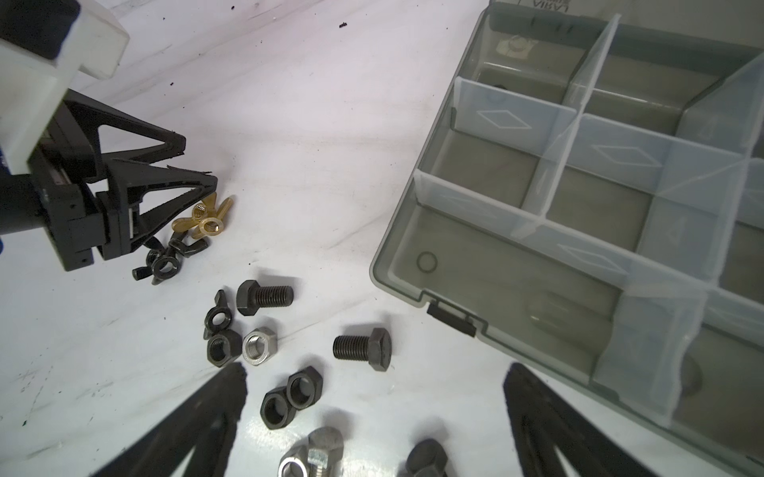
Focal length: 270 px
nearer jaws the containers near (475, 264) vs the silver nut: containers
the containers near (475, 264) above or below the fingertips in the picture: above
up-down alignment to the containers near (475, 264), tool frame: 2.2 cm down
